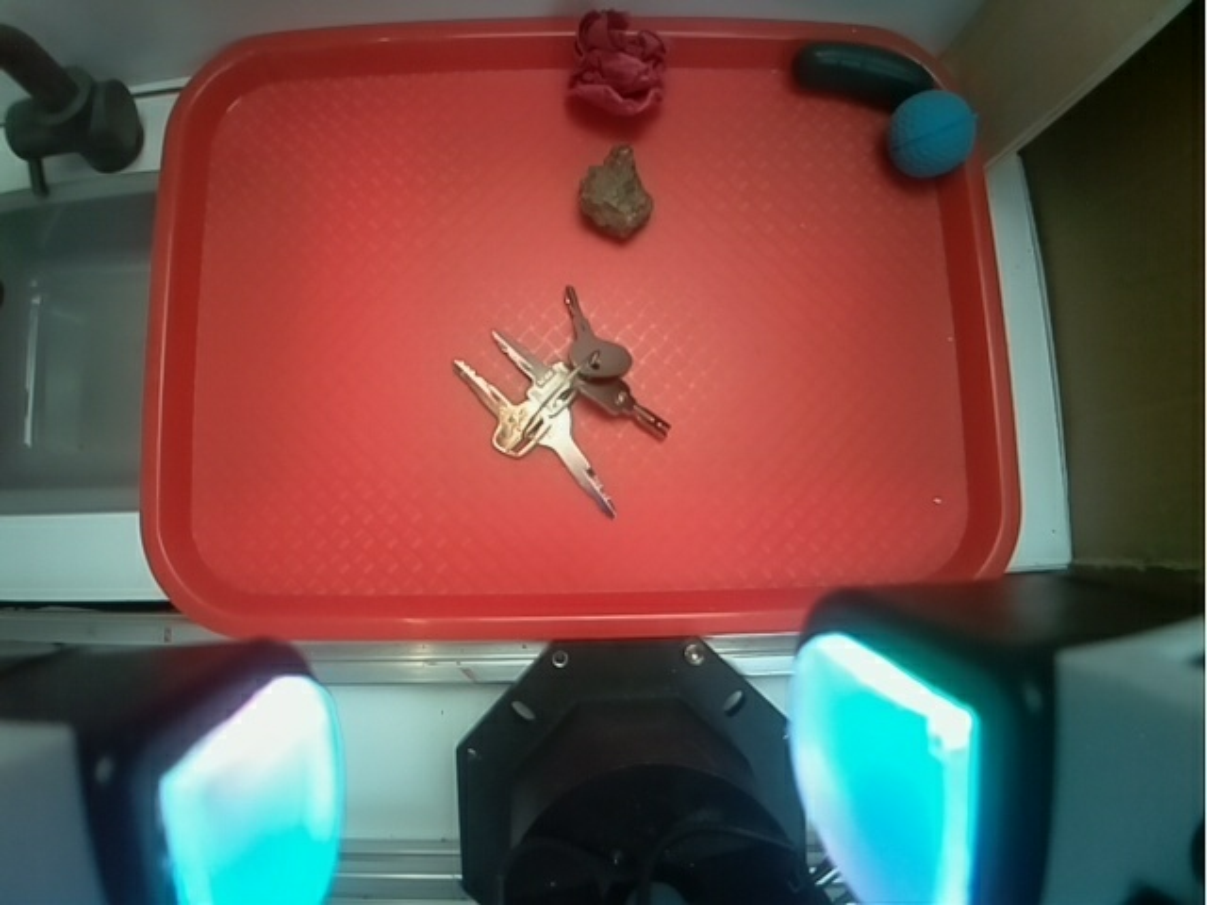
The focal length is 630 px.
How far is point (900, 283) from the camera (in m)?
0.310
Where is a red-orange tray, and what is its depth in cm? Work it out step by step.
Location: (340, 453)
Opposite edges: (147, 335), (1001, 324)
Span in pixels = √((1001 - 147)² + (335 - 324)²) = 854 px
Actual span ≈ 41.5 cm
Distance from the camera = focal length × actual span / span in pixels = 630 × 41.5 / 854 = 30.6 cm
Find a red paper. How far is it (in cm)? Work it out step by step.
Location: (619, 61)
Opposite edges: (576, 58), (663, 69)
Span in pixels = √((663 - 576)² + (69 - 58)²) = 88 px
Actual span ≈ 4.3 cm
Distance from the camera = focal length × actual span / span in pixels = 630 × 4.3 / 88 = 30.8 cm
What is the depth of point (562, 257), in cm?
30.8
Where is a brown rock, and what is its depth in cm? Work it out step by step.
Location: (615, 193)
Opposite edges: (600, 165), (629, 238)
Span in pixels = √((629 - 600)² + (238 - 165)²) = 79 px
Actual span ≈ 3.6 cm
Distance from the camera = focal length × actual span / span in pixels = 630 × 3.6 / 79 = 28.7 cm
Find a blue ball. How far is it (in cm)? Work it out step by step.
Location: (934, 132)
Opposite edges: (933, 91), (933, 178)
Span in pixels = 178 - 91 = 87 px
Actual span ≈ 4.1 cm
Distance from the camera = focal length × actual span / span in pixels = 630 × 4.1 / 87 = 29.7 cm
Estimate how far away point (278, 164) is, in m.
0.310
